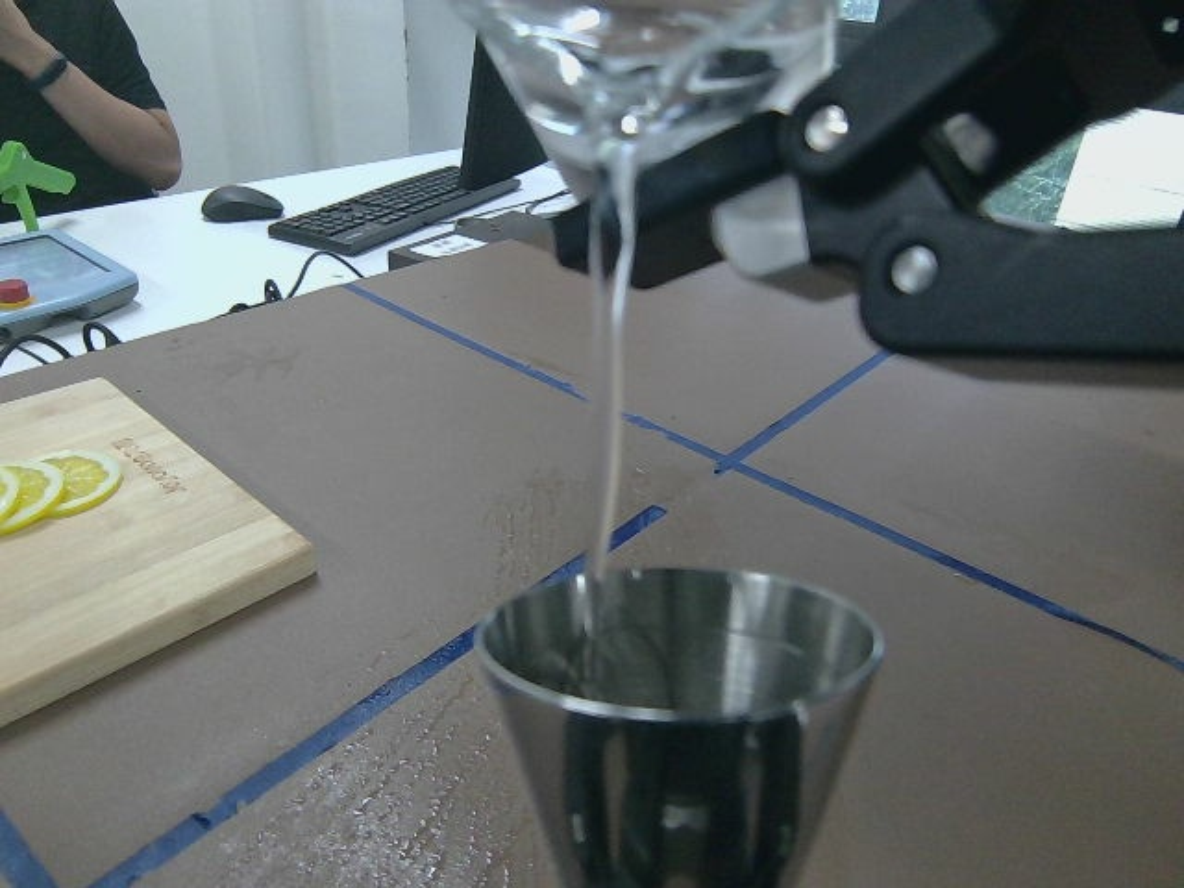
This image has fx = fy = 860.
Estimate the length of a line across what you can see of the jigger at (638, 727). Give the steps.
Physical size ≈ 6.6 cm
Opposite edges: (507, 727), (851, 727)
Apparent size = 851 - 507 = 344 px
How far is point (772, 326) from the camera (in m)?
0.735
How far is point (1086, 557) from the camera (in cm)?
47.4
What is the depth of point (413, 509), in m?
0.471
